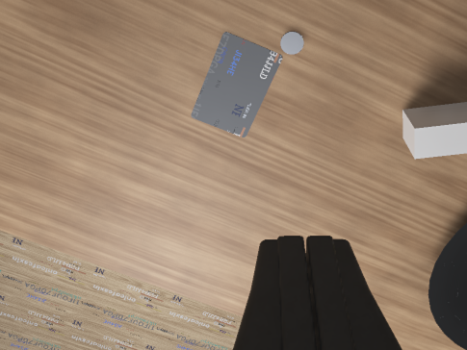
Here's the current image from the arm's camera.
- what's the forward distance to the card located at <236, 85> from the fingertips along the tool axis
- ~27.5cm
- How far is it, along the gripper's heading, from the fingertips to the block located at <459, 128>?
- ~23.5cm
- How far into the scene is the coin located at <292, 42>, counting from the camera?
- ~37.4cm
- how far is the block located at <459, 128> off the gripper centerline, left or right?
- 14.7cm right
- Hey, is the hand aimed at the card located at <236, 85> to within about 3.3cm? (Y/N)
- N
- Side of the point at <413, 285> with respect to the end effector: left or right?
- right
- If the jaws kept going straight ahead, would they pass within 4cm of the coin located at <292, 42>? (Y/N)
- Y
